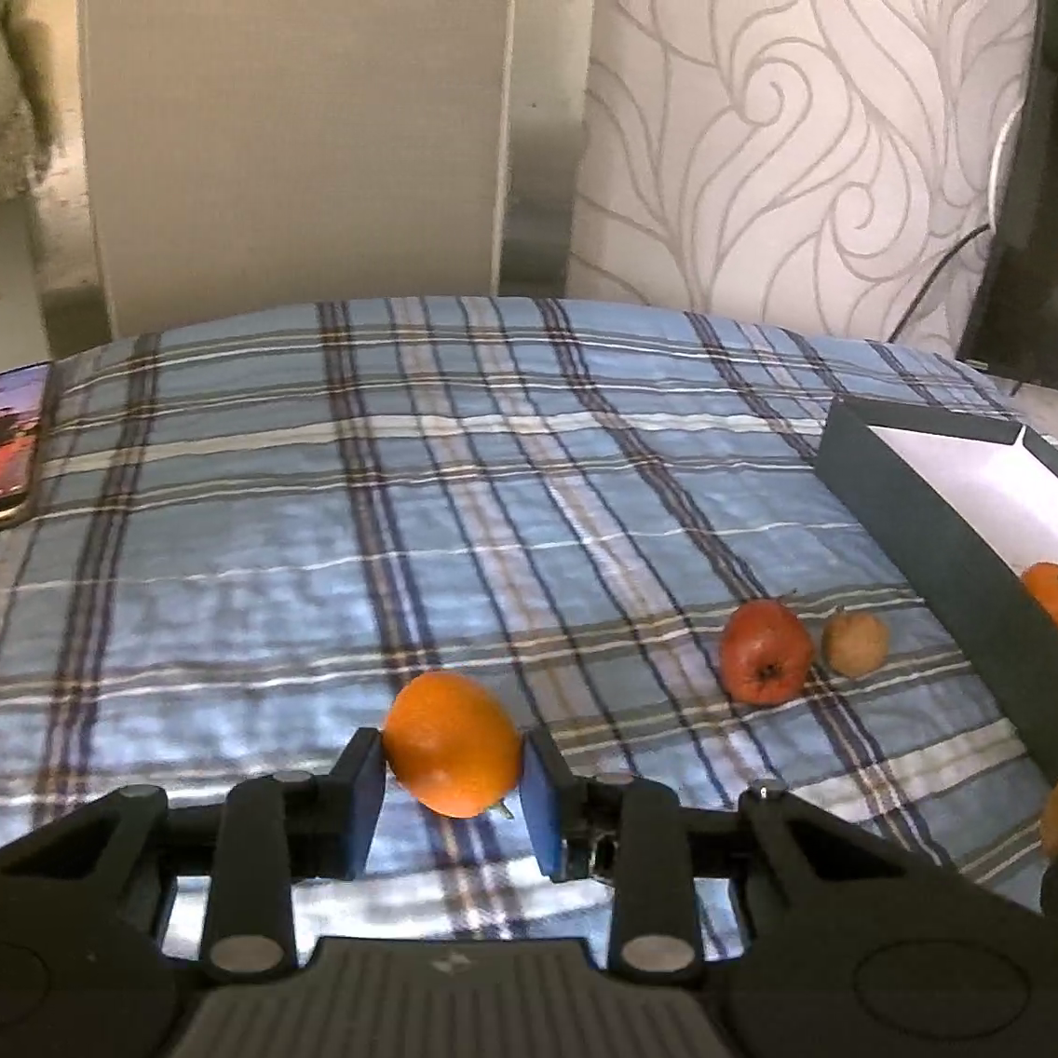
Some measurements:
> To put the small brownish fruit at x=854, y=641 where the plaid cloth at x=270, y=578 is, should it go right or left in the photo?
Left
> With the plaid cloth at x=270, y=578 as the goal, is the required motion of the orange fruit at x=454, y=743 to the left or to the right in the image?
Left
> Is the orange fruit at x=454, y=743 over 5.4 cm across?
No
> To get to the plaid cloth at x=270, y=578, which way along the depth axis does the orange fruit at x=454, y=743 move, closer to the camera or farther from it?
Farther
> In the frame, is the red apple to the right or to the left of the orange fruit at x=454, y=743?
Right
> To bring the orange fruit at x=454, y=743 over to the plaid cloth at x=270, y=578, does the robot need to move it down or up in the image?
Up
